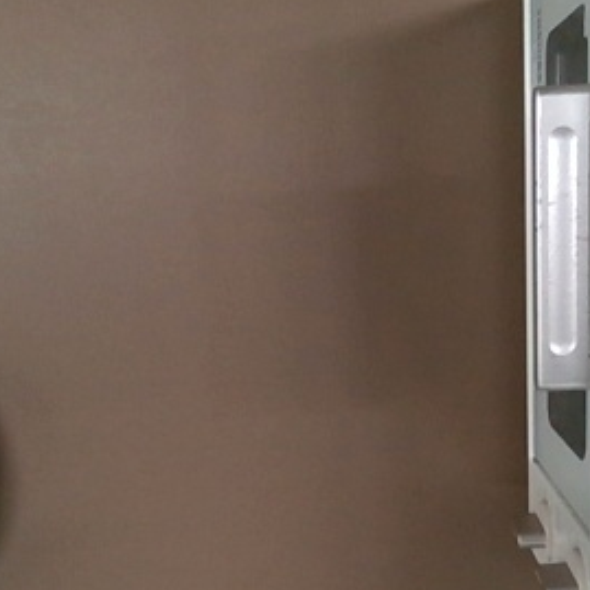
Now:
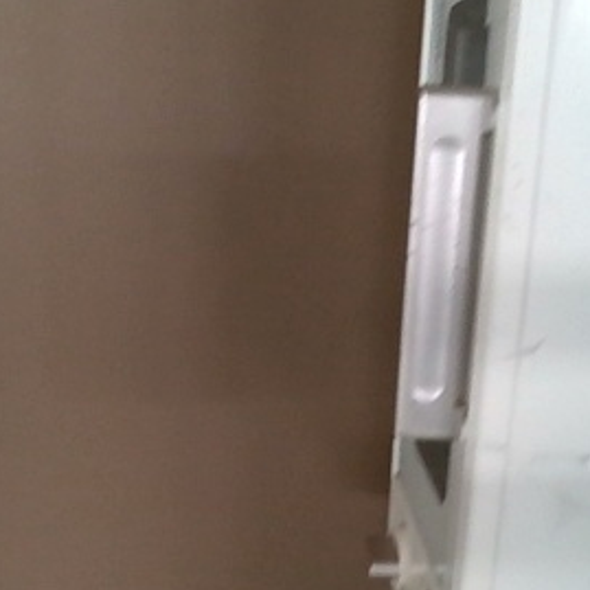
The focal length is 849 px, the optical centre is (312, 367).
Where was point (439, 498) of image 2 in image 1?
[579, 454]
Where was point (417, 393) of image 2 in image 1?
[554, 348]
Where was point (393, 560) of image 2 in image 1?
[538, 532]
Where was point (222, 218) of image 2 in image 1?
[357, 242]
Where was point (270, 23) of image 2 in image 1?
[388, 71]
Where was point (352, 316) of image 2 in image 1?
[478, 321]
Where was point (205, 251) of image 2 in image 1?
[344, 272]
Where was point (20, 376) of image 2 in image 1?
[190, 395]
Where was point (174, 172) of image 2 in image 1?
[313, 206]
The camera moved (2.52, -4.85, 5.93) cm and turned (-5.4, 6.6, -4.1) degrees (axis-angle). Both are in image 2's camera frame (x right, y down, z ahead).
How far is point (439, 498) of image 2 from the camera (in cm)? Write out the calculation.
Same point in image 1: (579, 454)
Lens distortion: small
Corrected for the turn = (579, 454) rotated by (5.4, -6.6, 4.1) degrees = (470, 387)
Parallax in y = 387 - 498 = -111 px
Pixels from centre = 387 - 367 = 20 px
Depth = (focal length × move down - pixels from centre × move ahead) / parallax = (849 × (-4.85) - 20 × 5.93) / (-111) = (-4117.65 - 118.6) / (-111) = -4236.25 / (-111) = 38.2 cm
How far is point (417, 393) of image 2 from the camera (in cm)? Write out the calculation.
Same point in image 1: (554, 348)
Lens distortion: small
Corrected for the turn = (554, 348) rotated by (5.4, -6.6, 4.1) degrees = (456, 283)
Parallax in y = 283 - 393 = -110 px
Pixels from centre = 283 - 367 = -84 px
Depth = (focal length × move down - pixels from centre × move ahead) / parallax = (849 × (-4.85) - (-84) × 5.93) / (-110) = (-4117.65 - (-498.12)) / (-110) = -3619.53 / (-110) = 32.9 cm
